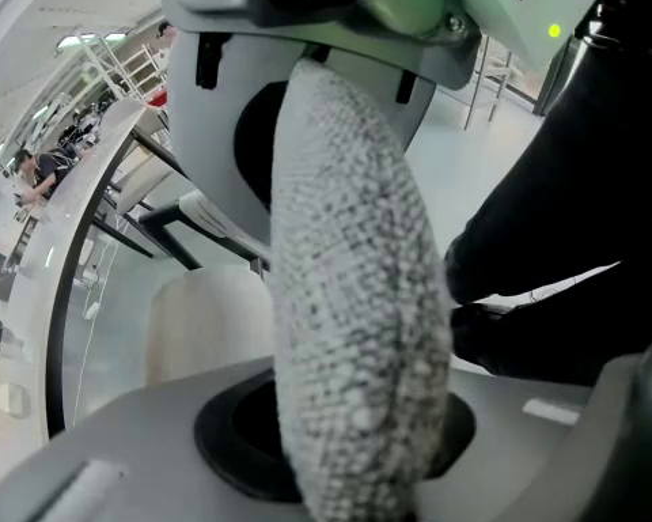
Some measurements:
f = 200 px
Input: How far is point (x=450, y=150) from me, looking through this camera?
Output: 1055 mm
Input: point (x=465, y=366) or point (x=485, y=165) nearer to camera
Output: Point (x=465, y=366)
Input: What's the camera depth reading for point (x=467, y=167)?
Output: 985 mm
